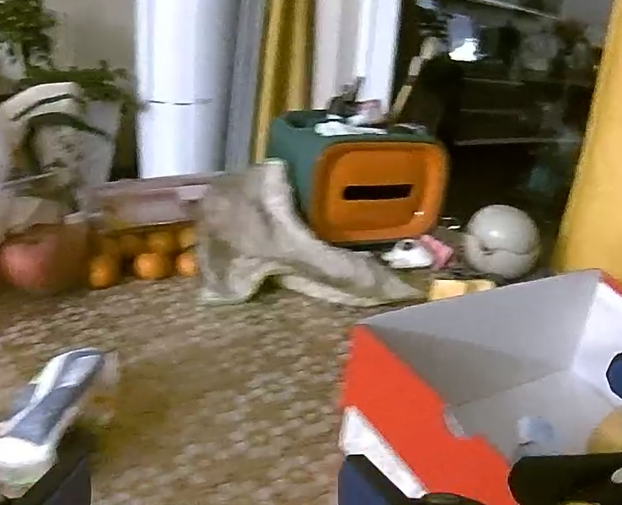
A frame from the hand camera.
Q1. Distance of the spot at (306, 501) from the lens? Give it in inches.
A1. 15.9

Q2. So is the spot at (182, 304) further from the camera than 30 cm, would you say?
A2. yes

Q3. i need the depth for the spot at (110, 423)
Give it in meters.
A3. 0.450

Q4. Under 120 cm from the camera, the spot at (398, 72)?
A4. no

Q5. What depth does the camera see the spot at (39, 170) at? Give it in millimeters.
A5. 566

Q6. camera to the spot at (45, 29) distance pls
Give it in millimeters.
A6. 1670

